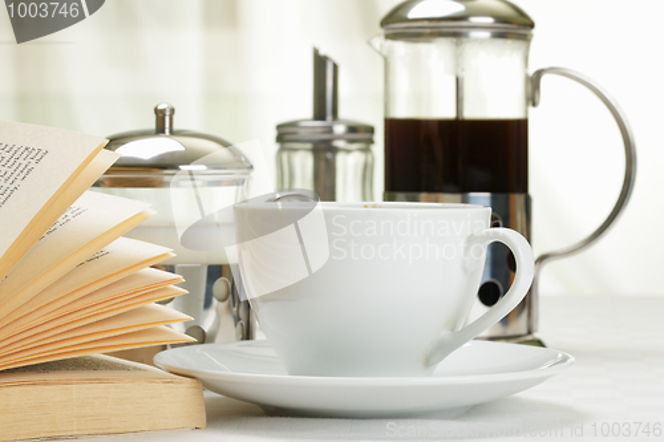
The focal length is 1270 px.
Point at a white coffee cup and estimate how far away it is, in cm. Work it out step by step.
Position in the image: (371, 282)
Opposite edges: (243, 282), (530, 282)
Apparent size = 530 - 243 = 287 px
True size: about 11.8 cm
Distance = focal length * true size / apparent size = 1270 * 11.8 / 287 = 52.2 cm
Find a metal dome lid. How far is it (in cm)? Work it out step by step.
Position in the image: (173, 150)
Opposite edges: (106, 146), (249, 161)
Apparent size = sqrt((249 - 106)^2 + (161 - 146)^2) = 144 px
True size: about 7.0 cm
Distance = focal length * true size / apparent size = 1270 * 7.0 / 144 = 61.7 cm
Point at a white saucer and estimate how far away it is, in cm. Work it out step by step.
Position in the image: (365, 393)
Opposite edges: (154, 361), (569, 365)
Apparent size = sqrt((569 - 154)^2 + (365 - 361)^2) = 415 px
True size: about 16.3 cm
Distance = focal length * true size / apparent size = 1270 * 16.3 / 415 = 49.9 cm
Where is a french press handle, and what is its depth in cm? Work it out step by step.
Position in the image: (627, 171)
Opposite edges: (537, 296), (592, 81)
Apparent size = sqrt((592 - 537)^2 + (296 - 81)^2) = 222 px
True size: about 12.8 cm
Distance = focal length * true size / apparent size = 1270 * 12.8 / 222 = 73.2 cm
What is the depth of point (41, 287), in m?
0.49
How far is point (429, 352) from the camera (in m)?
0.54
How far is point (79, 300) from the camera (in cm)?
50.5
